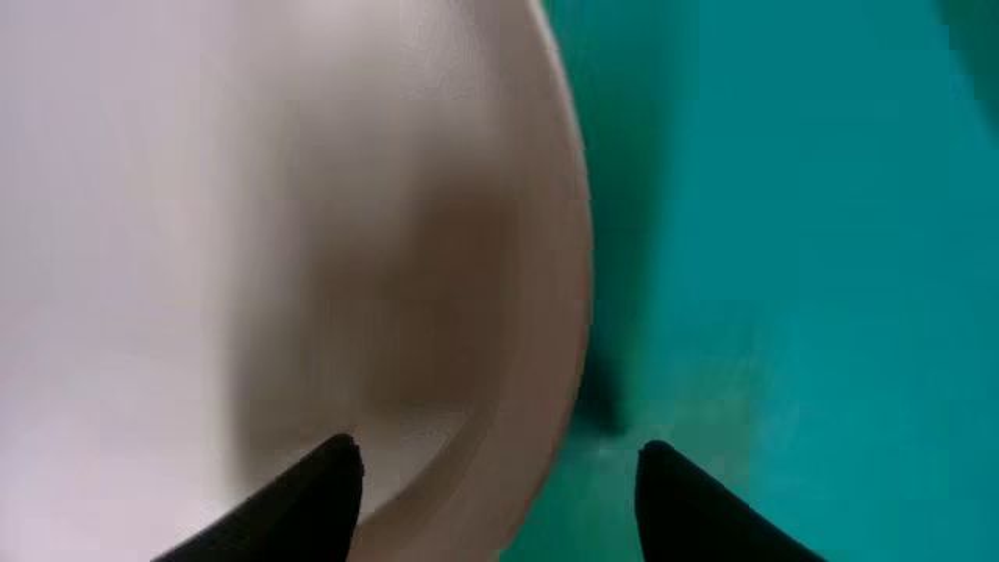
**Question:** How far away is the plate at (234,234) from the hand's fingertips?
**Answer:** Estimated at 2.6 inches.

